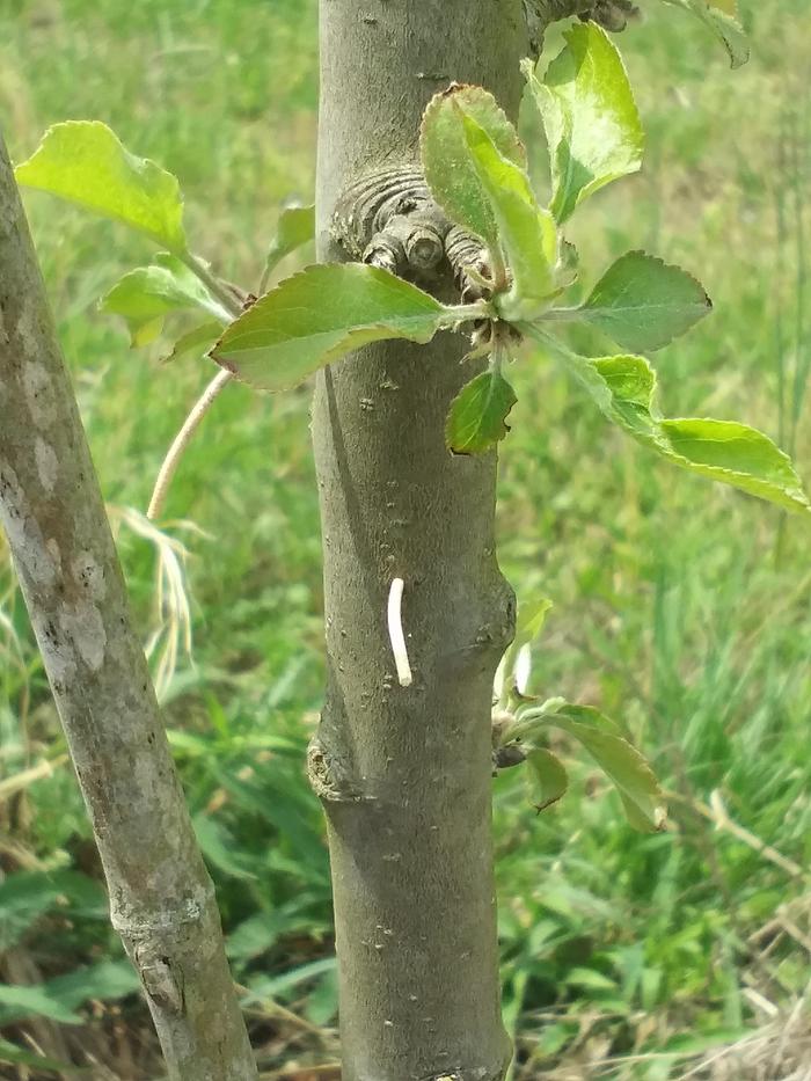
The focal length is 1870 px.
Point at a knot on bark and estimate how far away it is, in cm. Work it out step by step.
Pixel: (404, 229)
Endpoints: (343, 195), (481, 272)
Size in pixels = sqrt((481 - 343)^2 + (272 - 195)^2) = 158 px
Actual size: about 2.9 cm
Distance = focal length * actual size / size in pixels = 1870 * 2.9 / 158 = 34.3 cm
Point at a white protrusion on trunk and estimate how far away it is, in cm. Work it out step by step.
Pixel: (399, 633)
Endpoints: (394, 579), (403, 686)
Size in pixels = sqrt((403 - 394)^2 + (686 - 579)^2) = 107 px
Actual size: about 2.1 cm
Distance = focal length * actual size / size in pixels = 1870 * 2.1 / 107 = 36.7 cm
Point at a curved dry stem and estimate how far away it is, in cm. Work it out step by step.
Pixel: (184, 442)
Endpoints: (146, 516), (223, 369)
Size in pixels = sqrt((223 - 146)^2 + (516 - 369)^2) = 166 px
Actual size: about 3.7 cm
Distance = focal length * actual size / size in pixels = 1870 * 3.7 / 166 = 41.7 cm
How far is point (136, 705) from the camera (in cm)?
39.2
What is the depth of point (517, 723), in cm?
45.1
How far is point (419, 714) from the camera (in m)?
0.407
